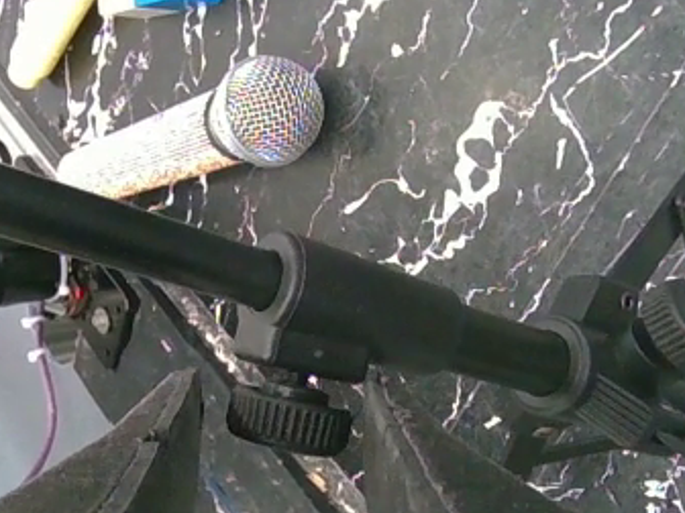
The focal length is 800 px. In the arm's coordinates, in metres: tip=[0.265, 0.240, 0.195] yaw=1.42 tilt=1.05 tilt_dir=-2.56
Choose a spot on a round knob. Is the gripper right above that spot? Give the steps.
Round knob: pixel (683, 320)
Where the gripper would land: (281, 388)
Offset right in the picture ≈ 0.034 m
Offset up in the picture ≈ 0.007 m
Picture right, in the arm's axes = (cos(yaw), sin(yaw)) = (cos(1.42), sin(1.42)) = (0.150, 0.989)
Picture up, in the arm's axes = (-sin(yaw), cos(yaw)) = (-0.989, 0.150)
Move = offset right × picture right + offset up × picture up = 0.034 × (0.150, 0.989) + 0.007 × (-0.989, 0.150) = (-0.002, 0.035) m
Goal = tip + move = (0.265, 0.240) + (-0.002, 0.035) = (0.263, 0.275) m
Distance to move = √((-0.002)² + 0.035²) = 0.035 m
Lined up (within 0.02 m)? 0.035 ≥ 0.02, so no
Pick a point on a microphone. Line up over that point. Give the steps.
Microphone: pixel (261, 117)
Where the gripper would land: (281, 388)
Offset right in the picture ≈ -0.173 m
Offset up in the picture ≈ 0.060 m
Picture right, in the arm's axes = (cos(yaw), sin(yaw)) = (cos(1.42), sin(1.42)) = (0.150, 0.989)
Picture up, in the arm's axes = (-sin(yaw), cos(yaw)) = (-0.989, 0.150)
Move = offset right × picture right + offset up × picture up = -0.173 × (0.150, 0.989) + 0.060 × (-0.989, 0.150) = (-0.085, -0.162) m
Goal = tip + move = (0.265, 0.240) + (-0.085, -0.162) = (0.180, 0.078) m
Distance to move = √((-0.085)² + (-0.162)²) = 0.183 m
Lined up before the move (within 0.02 m)? 0.183 ≥ 0.02, so no
